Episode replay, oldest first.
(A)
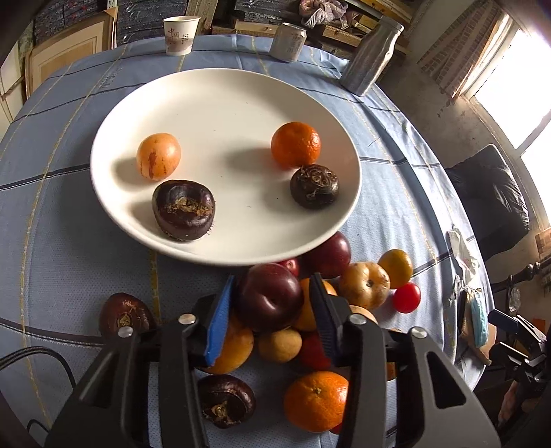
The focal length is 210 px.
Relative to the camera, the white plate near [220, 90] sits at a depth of 22.4 cm.
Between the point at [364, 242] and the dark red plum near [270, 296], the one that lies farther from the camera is the point at [364, 242].
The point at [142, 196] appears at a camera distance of 14.2 cm.
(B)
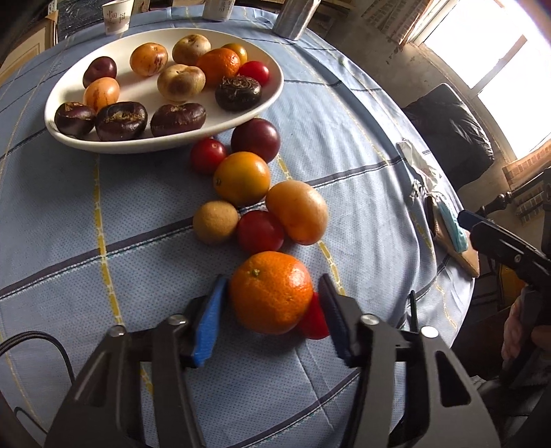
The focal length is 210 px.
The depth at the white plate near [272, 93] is 16.5 cm.
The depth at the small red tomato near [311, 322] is 11.6 cm.
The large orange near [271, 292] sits 9.8 cm from the camera.
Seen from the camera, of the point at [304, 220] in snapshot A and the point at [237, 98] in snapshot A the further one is the point at [237, 98] in snapshot A.
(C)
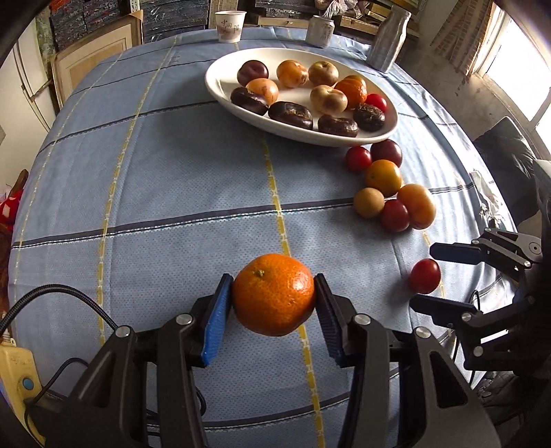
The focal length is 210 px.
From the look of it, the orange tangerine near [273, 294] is 9.8 cm from the camera.
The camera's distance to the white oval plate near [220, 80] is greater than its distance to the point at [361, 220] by 3.7 cm.
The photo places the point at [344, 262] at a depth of 16.3 cm.
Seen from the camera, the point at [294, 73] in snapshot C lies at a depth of 21.8 cm.
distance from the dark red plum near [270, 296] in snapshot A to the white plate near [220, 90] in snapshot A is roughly 25.1 cm
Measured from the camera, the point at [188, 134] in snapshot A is 18.6 cm away.
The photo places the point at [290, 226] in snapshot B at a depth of 12.9 cm.
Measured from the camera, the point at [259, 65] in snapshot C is 20.3 cm away.
